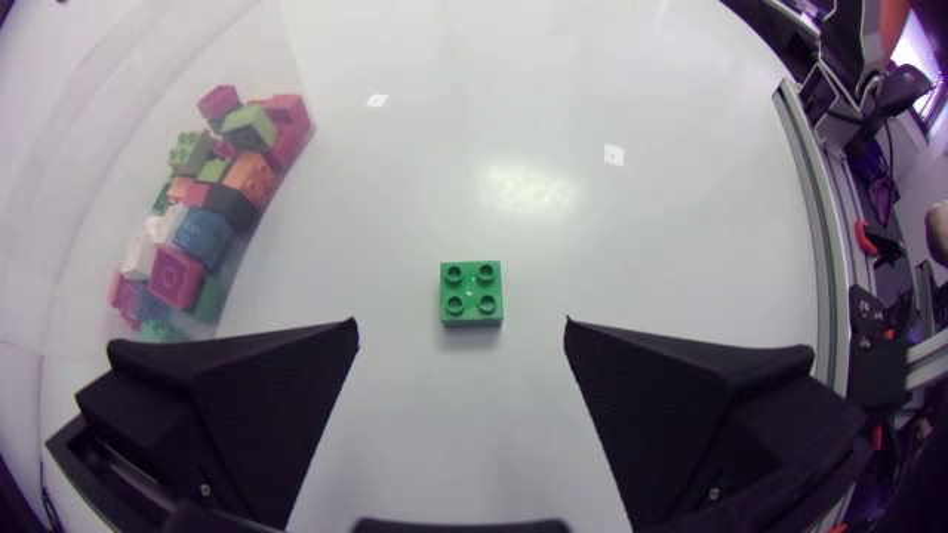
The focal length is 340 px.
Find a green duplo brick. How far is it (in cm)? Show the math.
Location: (473, 290)
Endpoints: (471, 261), (471, 326)
Size in pixels = 326 - 261 = 65 px
Physical size: about 3.4 cm
Depth = focal length * physical size / size in pixels = 340 * 3.4 / 65 = 17.8 cm
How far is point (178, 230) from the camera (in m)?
0.14
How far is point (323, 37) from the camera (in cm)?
32.7
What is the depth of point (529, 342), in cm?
17.3
